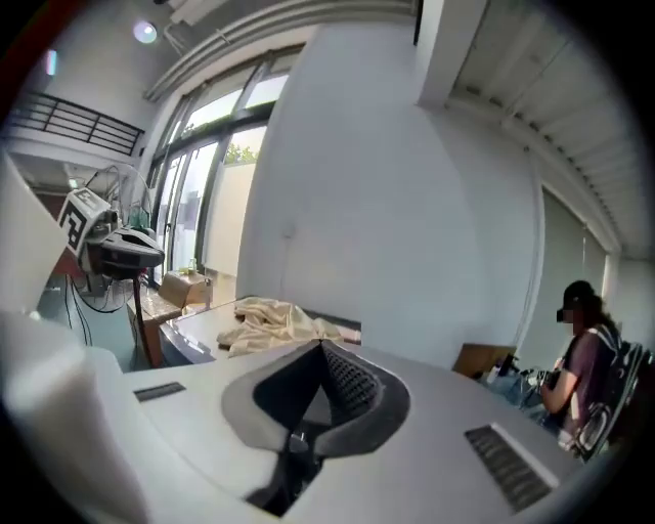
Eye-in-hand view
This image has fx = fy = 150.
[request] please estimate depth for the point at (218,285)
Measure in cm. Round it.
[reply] 148 centimeters.
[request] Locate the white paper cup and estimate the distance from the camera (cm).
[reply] I can't spot any white paper cup.
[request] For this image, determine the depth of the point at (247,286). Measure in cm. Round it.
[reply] 106 centimeters.
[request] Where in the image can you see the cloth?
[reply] (271,320)
